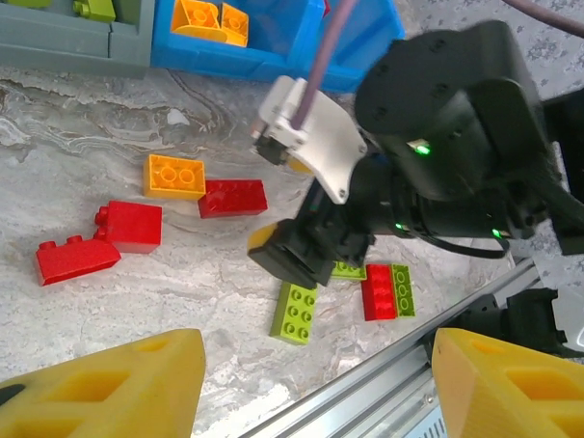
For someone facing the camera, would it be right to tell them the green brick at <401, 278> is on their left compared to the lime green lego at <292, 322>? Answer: Yes
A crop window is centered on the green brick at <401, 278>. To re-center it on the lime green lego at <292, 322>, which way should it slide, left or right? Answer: Left
